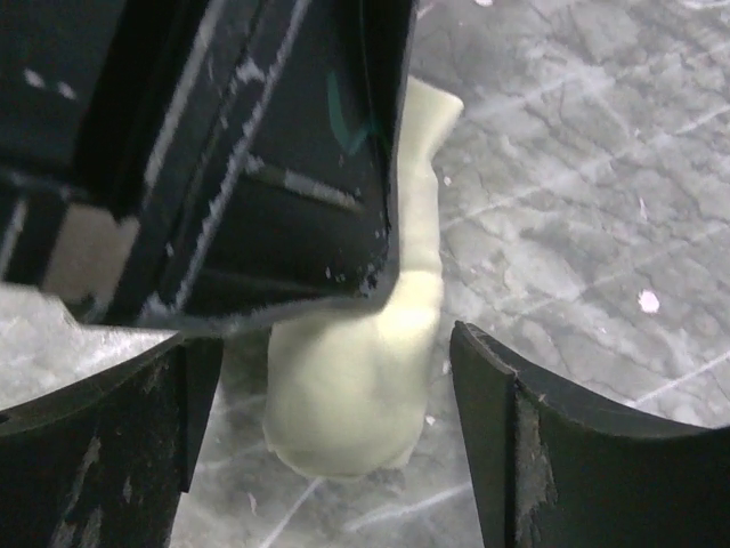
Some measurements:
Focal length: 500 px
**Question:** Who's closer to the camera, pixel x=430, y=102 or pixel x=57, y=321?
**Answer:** I'd say pixel x=430, y=102.

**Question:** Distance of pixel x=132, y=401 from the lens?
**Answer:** Somewhere near 3.6 in.

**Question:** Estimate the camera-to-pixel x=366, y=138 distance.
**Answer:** Its depth is about 3.7 in.

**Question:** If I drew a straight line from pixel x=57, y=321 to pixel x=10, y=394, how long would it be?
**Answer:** About 1.1 in, straight-line.

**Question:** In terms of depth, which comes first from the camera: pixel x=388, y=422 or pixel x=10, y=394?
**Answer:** Pixel x=388, y=422, I think.

